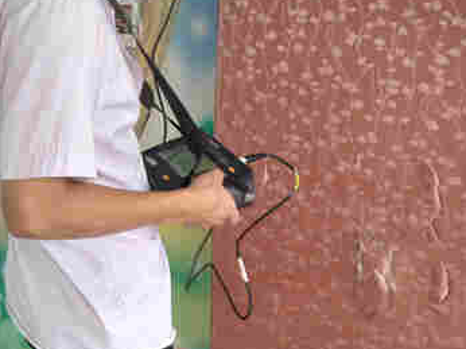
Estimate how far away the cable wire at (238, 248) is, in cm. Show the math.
Endpoints: (288, 159), (230, 310)
Actual size ≈ 25.7 cm
Size in the image = √((288 − 230)² + (310 − 159)²) = 162 px
Focal length ≈ 650 px
Distance = focal length × actual size ÷ size in the image = 650 × 25.7 ÷ 162 = 103.1 cm
